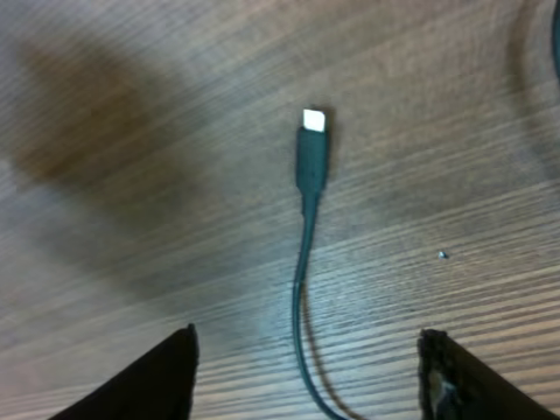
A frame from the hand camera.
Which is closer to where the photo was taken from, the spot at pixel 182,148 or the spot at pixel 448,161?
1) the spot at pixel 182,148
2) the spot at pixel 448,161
2
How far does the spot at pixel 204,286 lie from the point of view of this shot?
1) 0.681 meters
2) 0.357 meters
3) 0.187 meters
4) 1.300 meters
3
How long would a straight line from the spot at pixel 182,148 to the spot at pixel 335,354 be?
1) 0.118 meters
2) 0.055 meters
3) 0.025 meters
1
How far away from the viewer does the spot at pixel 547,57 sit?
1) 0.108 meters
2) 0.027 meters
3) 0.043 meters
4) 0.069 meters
1
